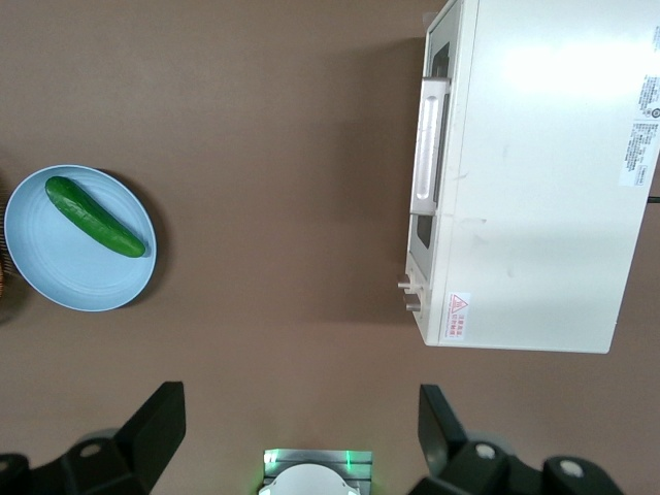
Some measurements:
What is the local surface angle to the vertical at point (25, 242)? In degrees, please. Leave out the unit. 69
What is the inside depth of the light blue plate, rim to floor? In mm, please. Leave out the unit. 17
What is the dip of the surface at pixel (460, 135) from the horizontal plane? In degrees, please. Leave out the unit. 8
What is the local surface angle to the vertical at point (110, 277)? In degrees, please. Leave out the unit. 87
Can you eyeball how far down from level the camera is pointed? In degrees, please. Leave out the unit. 75
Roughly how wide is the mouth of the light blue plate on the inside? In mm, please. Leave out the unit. 211
